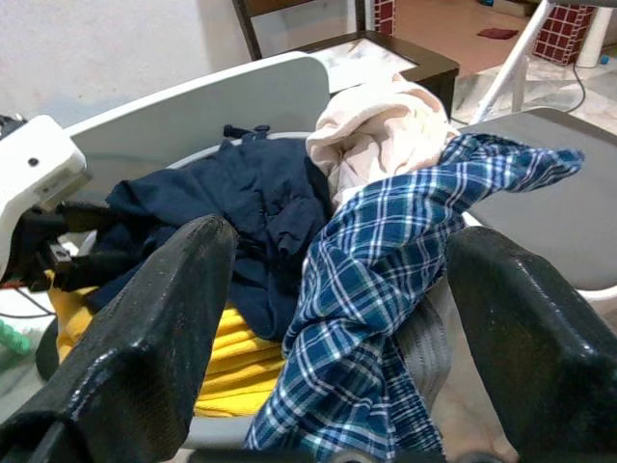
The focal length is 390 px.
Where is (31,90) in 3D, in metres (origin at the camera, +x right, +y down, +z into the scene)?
(-0.771, -0.380, 1.069)

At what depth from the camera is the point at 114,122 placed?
0.423 meters

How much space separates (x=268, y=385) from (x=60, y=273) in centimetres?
16.2

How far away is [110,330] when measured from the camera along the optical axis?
0.060 metres

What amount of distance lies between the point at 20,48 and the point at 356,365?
4.092 ft

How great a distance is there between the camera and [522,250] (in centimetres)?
8.2

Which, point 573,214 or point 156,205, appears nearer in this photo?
point 156,205

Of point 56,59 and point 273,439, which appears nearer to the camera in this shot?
point 273,439

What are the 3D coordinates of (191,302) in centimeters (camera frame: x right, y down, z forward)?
(-2.2, 1.4, 7.2)

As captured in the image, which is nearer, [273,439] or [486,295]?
[486,295]

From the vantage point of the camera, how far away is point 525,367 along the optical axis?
0.226ft

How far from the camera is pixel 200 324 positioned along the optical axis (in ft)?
0.254

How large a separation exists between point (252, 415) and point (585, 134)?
74.2 cm

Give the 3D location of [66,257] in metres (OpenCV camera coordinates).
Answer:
(-0.167, 0.021, 0.264)

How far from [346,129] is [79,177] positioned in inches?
7.07

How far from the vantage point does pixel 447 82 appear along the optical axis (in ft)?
2.907

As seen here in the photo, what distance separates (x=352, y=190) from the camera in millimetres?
267

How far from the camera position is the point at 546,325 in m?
0.064

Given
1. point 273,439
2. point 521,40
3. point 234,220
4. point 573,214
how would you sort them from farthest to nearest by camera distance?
point 521,40 > point 573,214 > point 234,220 > point 273,439

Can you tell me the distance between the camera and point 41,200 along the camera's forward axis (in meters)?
0.222

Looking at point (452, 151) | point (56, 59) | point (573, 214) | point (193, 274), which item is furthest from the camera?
point (56, 59)

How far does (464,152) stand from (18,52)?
1.223 meters

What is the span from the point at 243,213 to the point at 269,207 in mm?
22
